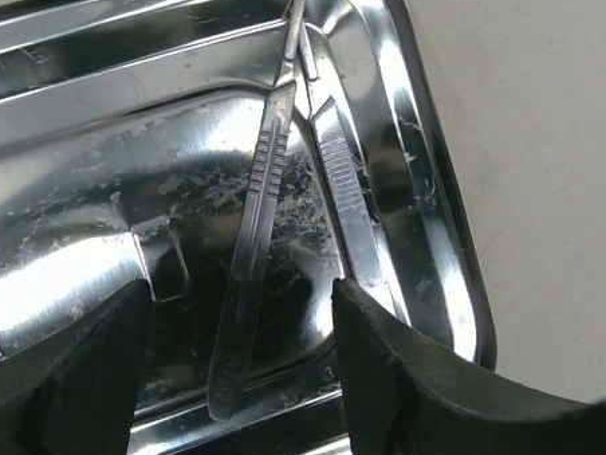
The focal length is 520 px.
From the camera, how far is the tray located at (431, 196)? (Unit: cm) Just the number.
16.7

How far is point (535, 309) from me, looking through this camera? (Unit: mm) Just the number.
181

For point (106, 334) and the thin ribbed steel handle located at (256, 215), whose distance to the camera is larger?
thin ribbed steel handle located at (256, 215)

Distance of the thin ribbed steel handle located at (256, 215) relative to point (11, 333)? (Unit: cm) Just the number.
8.1

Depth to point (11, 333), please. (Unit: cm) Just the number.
15.0

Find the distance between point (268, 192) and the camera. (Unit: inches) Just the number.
6.3

